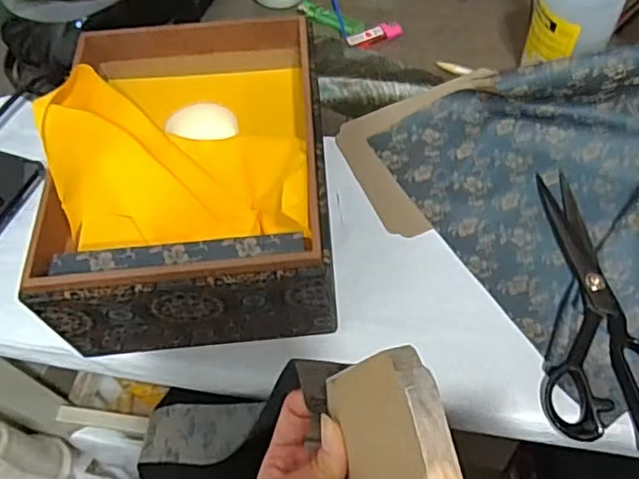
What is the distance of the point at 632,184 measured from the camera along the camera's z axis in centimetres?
55.0

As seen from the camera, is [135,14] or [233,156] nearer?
[233,156]

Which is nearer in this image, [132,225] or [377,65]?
[132,225]

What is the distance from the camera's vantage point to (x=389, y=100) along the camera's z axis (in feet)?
2.07

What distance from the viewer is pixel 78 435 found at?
106.9cm

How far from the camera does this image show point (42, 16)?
1.980 feet

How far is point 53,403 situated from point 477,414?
81.0cm

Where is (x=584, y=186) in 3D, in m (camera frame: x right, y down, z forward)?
(0.252, -0.051, 0.557)

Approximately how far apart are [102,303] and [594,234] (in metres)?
0.41

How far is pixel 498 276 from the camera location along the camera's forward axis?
0.52 metres

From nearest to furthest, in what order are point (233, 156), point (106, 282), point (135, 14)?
point (106, 282), point (233, 156), point (135, 14)

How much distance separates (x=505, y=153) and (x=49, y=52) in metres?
0.47

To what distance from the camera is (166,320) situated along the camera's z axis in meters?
0.46

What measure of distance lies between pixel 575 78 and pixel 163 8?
17.76 inches

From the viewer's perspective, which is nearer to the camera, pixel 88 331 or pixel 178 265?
pixel 178 265

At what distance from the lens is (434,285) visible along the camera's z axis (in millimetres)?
520

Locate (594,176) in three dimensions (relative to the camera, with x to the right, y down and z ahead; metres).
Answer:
(0.265, -0.061, 0.563)

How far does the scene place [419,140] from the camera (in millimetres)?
591

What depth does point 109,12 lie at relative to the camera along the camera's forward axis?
2.087 ft

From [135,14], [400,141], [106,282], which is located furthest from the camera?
[135,14]

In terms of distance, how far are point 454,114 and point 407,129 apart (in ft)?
0.17

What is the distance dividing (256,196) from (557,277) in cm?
26.9

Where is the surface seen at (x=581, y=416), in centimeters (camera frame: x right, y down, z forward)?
(19.9, 13.3, 45.8)
